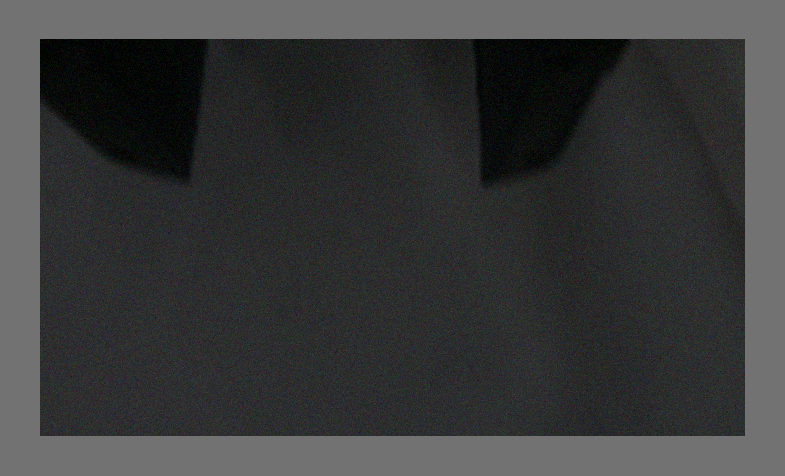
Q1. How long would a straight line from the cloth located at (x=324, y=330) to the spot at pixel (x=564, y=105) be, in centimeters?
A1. 8.1 centimetres

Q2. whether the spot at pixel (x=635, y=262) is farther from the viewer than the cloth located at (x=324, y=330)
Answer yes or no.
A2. no

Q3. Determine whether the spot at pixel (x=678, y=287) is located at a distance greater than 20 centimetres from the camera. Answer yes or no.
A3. no

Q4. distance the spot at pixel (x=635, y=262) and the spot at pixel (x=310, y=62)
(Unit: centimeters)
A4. 5.5 centimetres

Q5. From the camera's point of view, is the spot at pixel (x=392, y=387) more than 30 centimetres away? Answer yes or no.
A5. no

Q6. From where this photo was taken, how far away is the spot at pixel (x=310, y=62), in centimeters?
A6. 11.1 centimetres

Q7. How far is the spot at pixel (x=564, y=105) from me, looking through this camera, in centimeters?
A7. 7.8 centimetres

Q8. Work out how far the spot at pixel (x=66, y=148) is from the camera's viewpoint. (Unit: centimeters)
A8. 11.7 centimetres

